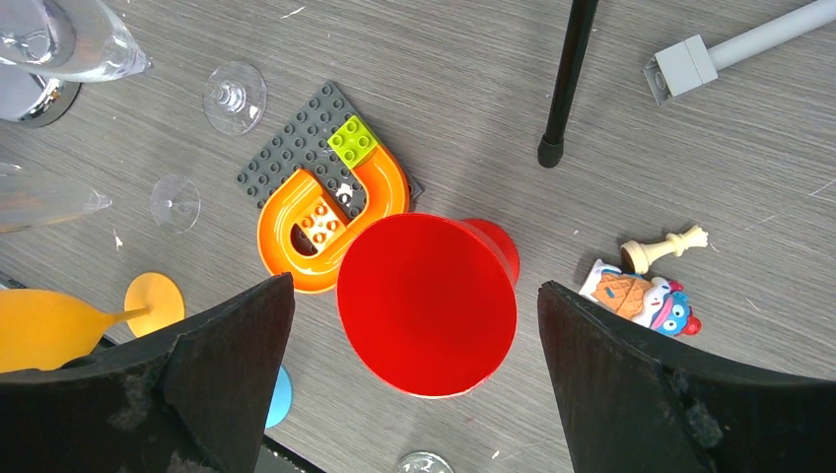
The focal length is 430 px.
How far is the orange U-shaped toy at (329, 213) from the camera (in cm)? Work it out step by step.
Real span ~ 14.6 cm
Edge pixels: (270, 273), (390, 153)
Span in pixels = sqrt((390 - 270)**2 + (273 - 153)**2) = 170 px
Distance = focal length * real span / span in pixels = 430 * 14.6 / 170 = 36.9 cm
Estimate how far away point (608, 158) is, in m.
0.322
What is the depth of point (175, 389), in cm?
7.9
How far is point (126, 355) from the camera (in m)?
0.079
